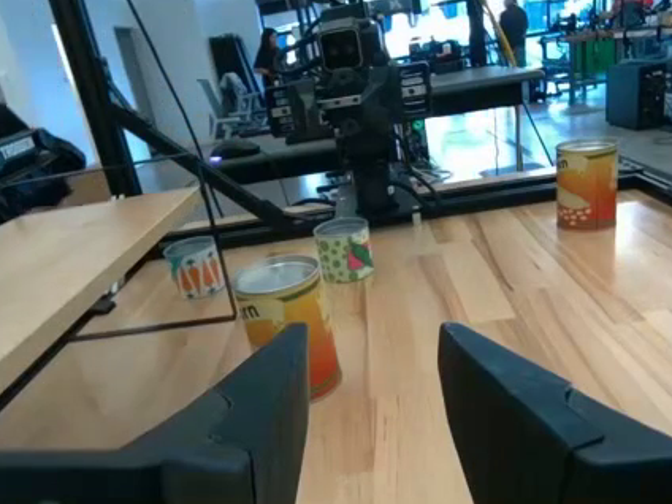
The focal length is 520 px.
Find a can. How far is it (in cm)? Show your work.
Location: (587, 156)
Edges: (587, 140), (587, 229)
Span in pixels = 229 − 140 = 89 px
Physical span ≈ 10.4 cm
Distance = focal length × physical span ÷ span in pixels = 520 × 10.4 ÷ 89 = 60.8 cm
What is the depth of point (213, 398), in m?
0.07
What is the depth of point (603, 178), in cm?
59.6
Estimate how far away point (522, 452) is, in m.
0.07
